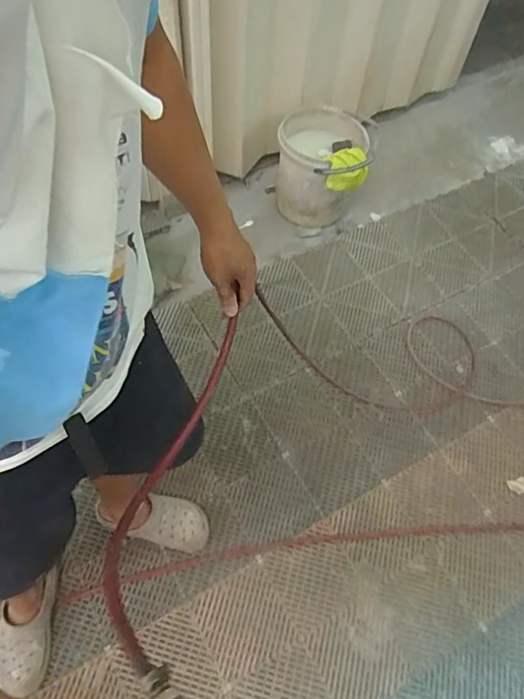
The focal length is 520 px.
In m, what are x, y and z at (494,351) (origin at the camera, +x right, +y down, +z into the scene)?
(0.749, 0.005, 1.661)

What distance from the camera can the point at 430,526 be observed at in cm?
138.0

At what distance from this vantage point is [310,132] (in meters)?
1.730

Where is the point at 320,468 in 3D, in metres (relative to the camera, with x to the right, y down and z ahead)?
(0.161, 0.329, 1.428)

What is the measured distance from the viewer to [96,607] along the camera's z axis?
124.5 centimetres

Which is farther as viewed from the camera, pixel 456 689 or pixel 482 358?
pixel 482 358

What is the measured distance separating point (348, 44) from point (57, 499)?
1654mm

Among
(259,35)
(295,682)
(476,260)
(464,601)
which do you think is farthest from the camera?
(476,260)

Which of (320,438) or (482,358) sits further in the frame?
(482,358)

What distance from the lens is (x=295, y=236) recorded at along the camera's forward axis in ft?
6.207

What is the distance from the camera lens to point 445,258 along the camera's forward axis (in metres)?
1.811

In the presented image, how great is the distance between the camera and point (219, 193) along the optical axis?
0.647 m

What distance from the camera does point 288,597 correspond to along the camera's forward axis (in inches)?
50.12

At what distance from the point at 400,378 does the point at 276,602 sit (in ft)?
2.382

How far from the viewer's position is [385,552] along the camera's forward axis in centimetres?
134.2

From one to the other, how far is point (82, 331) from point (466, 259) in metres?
1.731

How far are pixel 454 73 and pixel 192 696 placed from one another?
2338mm

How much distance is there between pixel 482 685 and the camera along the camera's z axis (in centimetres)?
121.1

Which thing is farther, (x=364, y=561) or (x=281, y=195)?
(x=281, y=195)

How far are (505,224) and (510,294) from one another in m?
0.299

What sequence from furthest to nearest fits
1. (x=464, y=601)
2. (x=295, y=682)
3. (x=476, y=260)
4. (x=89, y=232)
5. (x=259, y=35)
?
(x=476, y=260)
(x=259, y=35)
(x=464, y=601)
(x=295, y=682)
(x=89, y=232)

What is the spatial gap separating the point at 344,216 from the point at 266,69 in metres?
0.550

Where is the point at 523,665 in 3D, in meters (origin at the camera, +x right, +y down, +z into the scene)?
(0.627, 0.758, 1.239)
